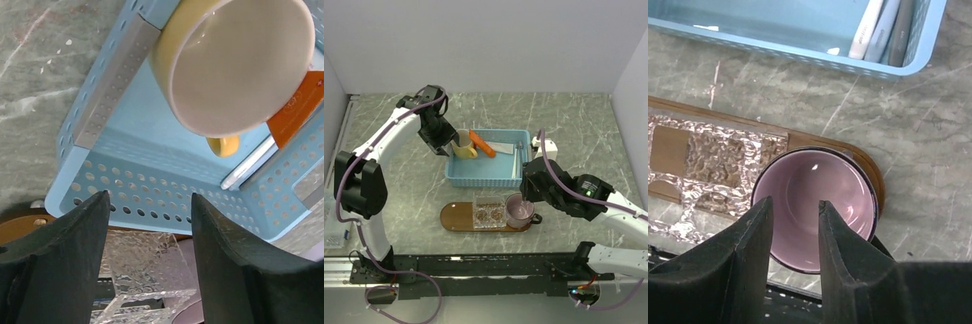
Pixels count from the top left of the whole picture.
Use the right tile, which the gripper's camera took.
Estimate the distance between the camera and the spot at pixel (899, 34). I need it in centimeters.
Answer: ~31.5 centimetres
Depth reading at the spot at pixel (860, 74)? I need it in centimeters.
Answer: ~32.6 centimetres
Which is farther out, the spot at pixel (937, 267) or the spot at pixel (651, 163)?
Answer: the spot at pixel (651, 163)
